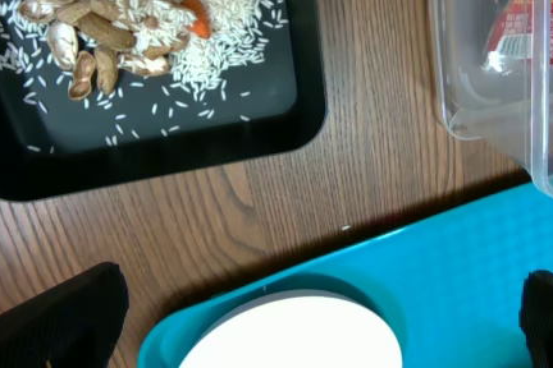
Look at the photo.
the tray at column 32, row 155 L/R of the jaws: left
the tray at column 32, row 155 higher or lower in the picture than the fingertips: higher
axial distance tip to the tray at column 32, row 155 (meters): 0.14
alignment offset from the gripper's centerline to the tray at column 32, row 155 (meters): left by 0.17, down by 0.04
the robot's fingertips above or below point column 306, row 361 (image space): above
